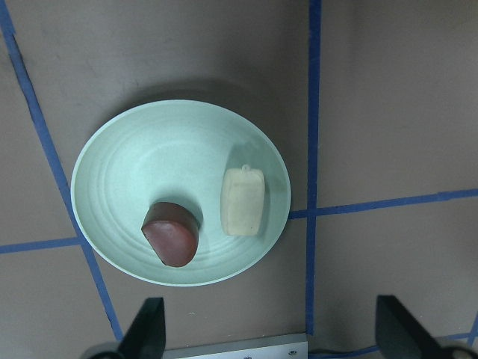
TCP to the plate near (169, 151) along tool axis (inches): 6.5
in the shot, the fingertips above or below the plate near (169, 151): below
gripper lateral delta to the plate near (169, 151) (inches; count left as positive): +3.1
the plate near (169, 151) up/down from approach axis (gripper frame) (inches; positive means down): -2.7
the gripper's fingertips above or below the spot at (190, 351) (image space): above
